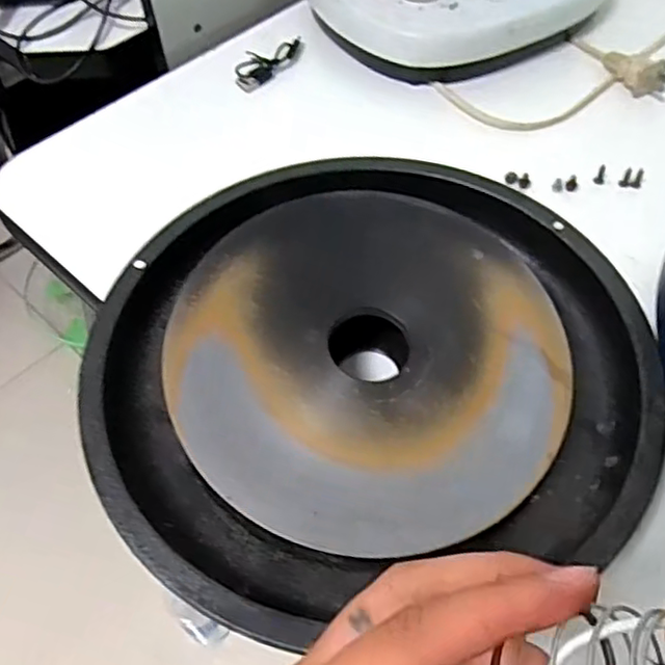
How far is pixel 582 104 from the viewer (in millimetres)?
470

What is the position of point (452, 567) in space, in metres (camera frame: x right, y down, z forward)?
(0.032, 0.062, 0.174)

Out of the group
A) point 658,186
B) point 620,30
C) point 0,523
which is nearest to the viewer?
point 658,186

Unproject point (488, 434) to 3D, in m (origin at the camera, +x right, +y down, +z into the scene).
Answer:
(0.067, 0.044, 0.285)

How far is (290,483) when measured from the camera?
10.75 inches

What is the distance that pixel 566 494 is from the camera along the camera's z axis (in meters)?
0.295

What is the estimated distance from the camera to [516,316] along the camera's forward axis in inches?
12.44

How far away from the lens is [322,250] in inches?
12.78

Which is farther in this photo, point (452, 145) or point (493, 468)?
point (452, 145)

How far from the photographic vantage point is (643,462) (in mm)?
277

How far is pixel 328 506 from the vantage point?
0.270 m

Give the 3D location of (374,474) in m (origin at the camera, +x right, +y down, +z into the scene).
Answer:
(0.018, 0.059, 0.275)

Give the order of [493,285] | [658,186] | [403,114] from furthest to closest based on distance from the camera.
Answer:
1. [403,114]
2. [658,186]
3. [493,285]

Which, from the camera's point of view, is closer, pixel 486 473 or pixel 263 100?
pixel 486 473

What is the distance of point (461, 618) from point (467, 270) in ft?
0.674

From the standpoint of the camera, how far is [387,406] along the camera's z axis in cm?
28.8

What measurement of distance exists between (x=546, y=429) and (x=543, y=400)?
14mm

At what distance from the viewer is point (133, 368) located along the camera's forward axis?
330mm

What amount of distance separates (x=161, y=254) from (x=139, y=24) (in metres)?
0.306

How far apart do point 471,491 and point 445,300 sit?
9.2cm

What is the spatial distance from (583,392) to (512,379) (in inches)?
1.95

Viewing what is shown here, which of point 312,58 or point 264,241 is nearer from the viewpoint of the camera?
point 264,241

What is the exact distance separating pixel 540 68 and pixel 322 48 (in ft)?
0.550
